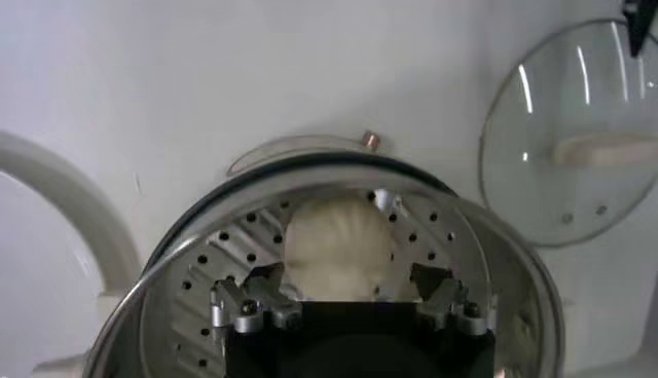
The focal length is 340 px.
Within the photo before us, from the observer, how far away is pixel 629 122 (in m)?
0.447

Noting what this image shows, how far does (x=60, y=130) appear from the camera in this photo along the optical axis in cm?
32.6

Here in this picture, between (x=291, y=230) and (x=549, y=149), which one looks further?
(x=549, y=149)

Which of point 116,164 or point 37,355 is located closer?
point 116,164

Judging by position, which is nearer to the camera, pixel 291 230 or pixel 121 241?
pixel 291 230

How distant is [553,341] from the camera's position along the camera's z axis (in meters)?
0.227

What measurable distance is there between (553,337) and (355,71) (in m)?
0.294

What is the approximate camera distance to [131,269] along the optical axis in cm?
38.1

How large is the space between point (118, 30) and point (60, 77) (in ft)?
0.230

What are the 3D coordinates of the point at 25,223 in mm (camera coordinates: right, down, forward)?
(-303, 30, 333)

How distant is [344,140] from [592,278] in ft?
1.485

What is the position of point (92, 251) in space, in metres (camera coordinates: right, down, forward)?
(-0.244, 0.059, 0.343)

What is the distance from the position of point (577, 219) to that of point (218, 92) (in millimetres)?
500

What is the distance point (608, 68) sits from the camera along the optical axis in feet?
1.372

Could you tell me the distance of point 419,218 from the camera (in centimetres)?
25.9

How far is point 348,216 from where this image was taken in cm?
22.3

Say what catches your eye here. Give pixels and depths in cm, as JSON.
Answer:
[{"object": "baozi", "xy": [337, 246], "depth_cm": 22.3}]

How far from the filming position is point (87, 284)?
1.166 feet
